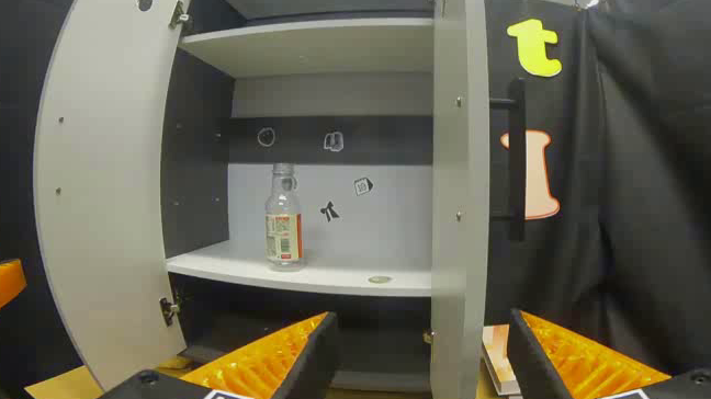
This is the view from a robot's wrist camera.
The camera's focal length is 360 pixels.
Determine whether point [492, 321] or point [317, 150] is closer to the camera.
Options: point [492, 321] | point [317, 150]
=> point [317, 150]
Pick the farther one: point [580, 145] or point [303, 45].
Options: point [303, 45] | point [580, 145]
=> point [580, 145]
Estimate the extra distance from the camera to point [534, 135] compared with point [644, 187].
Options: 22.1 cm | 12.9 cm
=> 22.1 cm
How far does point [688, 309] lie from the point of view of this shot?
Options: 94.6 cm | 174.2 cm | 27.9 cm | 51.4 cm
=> 51.4 cm
